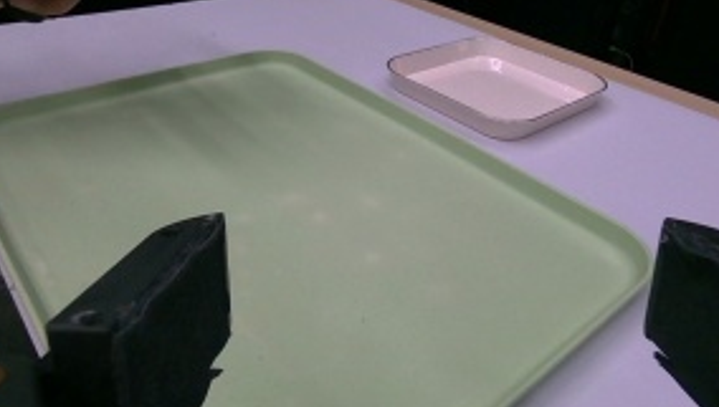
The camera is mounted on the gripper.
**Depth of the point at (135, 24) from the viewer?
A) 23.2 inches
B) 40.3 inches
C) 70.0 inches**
A) 23.2 inches

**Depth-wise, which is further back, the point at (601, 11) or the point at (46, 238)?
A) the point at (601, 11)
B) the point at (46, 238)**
A) the point at (601, 11)

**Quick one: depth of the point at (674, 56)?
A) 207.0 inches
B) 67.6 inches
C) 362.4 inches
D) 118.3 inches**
B) 67.6 inches

